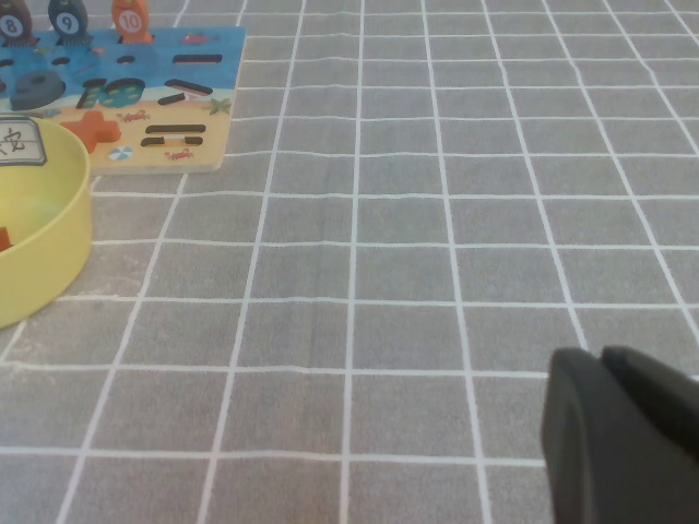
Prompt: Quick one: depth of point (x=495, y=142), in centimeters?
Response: ~39.8 centimeters

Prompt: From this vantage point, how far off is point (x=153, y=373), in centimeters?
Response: ~28.1 centimeters

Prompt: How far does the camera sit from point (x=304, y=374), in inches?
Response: ~10.8 inches

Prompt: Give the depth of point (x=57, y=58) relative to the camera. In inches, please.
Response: ~19.2 inches

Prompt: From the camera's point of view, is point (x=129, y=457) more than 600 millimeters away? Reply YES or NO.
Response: NO

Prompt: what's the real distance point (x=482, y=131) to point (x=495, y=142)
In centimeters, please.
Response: ~1.3 centimeters

